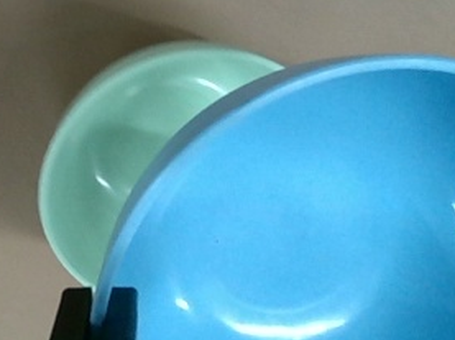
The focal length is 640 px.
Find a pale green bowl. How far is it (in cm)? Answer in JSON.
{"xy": [132, 109], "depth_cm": 28.4}
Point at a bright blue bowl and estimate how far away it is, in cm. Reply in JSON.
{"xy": [385, 234], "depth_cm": 18.2}
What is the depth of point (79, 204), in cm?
28.3
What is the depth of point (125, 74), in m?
0.265
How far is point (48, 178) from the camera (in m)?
0.262
